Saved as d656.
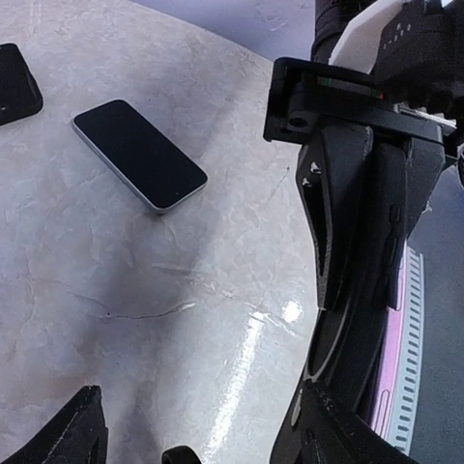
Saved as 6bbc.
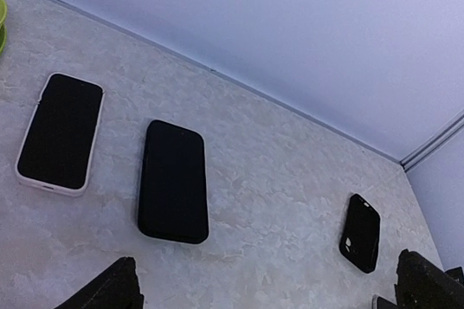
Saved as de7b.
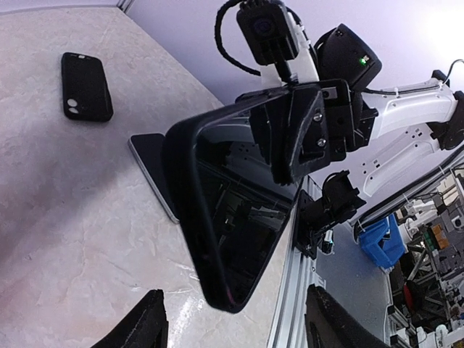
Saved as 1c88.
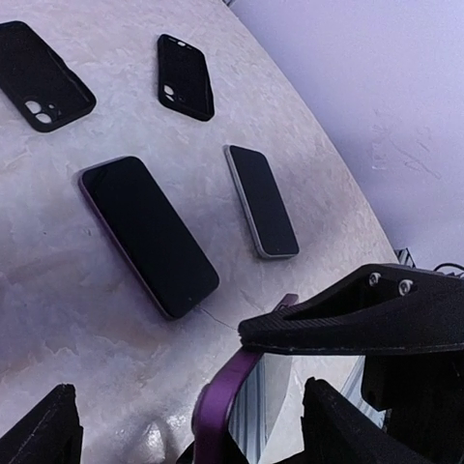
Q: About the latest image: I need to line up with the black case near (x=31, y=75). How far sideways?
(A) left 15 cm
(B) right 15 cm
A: (A)
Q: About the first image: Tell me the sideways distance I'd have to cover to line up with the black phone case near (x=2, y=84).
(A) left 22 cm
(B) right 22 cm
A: (A)
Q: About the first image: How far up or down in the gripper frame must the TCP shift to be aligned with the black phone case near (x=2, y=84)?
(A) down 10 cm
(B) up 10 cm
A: (B)
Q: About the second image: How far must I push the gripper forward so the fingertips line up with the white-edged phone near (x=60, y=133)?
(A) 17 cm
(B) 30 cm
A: (A)
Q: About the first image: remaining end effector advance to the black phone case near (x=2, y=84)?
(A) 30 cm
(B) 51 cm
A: (A)
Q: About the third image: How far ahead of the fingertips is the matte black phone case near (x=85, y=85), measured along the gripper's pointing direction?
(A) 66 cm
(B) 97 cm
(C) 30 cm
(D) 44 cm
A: (C)
